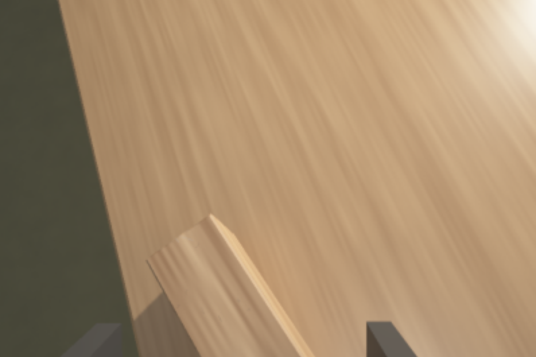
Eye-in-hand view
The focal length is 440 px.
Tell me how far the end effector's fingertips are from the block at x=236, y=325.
0.7cm
